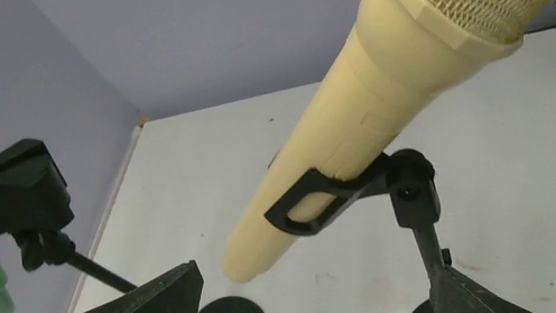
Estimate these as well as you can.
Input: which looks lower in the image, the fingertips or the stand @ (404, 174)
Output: The fingertips are lower in the image.
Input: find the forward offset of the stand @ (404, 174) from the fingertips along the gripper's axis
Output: 6.0 centimetres from the fingertips.
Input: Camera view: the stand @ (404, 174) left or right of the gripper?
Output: My answer: right.
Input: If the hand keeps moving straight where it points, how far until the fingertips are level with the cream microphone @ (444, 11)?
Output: Around 3.0 centimetres to go.
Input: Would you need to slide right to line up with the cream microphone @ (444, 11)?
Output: Yes
